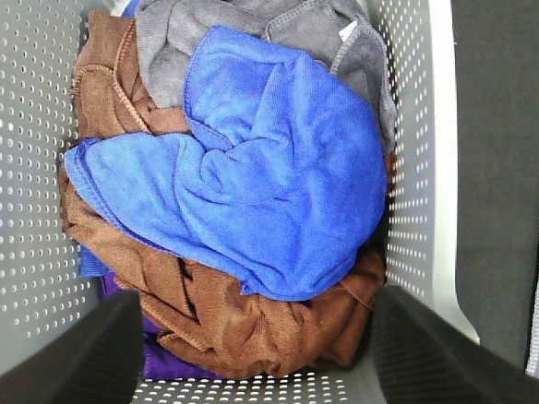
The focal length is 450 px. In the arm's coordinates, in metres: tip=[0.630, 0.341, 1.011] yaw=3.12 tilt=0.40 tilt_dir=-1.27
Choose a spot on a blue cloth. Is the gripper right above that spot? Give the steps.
Blue cloth: at (270, 198)
Going straight down, the gripper lands at: (287, 248)
Error right in the picture ≈ -0.013 m
Error up in the picture ≈ 0.037 m
Picture right, in the arm's axes = (cos(yaw), sin(yaw)) = (cos(3.12), sin(3.12)) = (-1.000, 0.022)
Picture up, in the arm's axes = (-sin(yaw), cos(yaw)) = (-0.022, -1.000)
Move = error right × picture right + error up × picture up = -0.013 × (-1.000, 0.022) + 0.037 × (-0.022, -1.000) = (0.012, -0.037) m
New position = tip + move = (0.630, 0.341) + (0.012, -0.037) = (0.642, 0.304) m
Distance to move = √(0.012² + (-0.037)²) = 0.039 m
Lined up (within 0.02 m)? 0.039 ≥ 0.02, so no
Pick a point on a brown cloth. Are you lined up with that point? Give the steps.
Brown cloth: at (237, 336)
Going straight down, the gripper lands at: (287, 248)
Error right in the picture ≈ -0.034 m
Error up in the picture ≈ -0.062 m
Picture right, in the arm's axes = (cos(yaw), sin(yaw)) = (cos(3.12), sin(3.12)) = (-1.000, 0.022)
Picture up, in the arm's axes = (-sin(yaw), cos(yaw)) = (-0.022, -1.000)
Move = error right × picture right + error up × picture up = -0.034 × (-1.000, 0.022) + (-0.062) × (-0.022, -1.000) = (0.035, 0.061) m
New position = tip + move = (0.630, 0.341) + (0.035, 0.061) = (0.665, 0.402) m
Distance to move = √(0.035² + 0.061²) = 0.070 m
Lined up (within 0.02 m)? 0.070 ≥ 0.02, so no
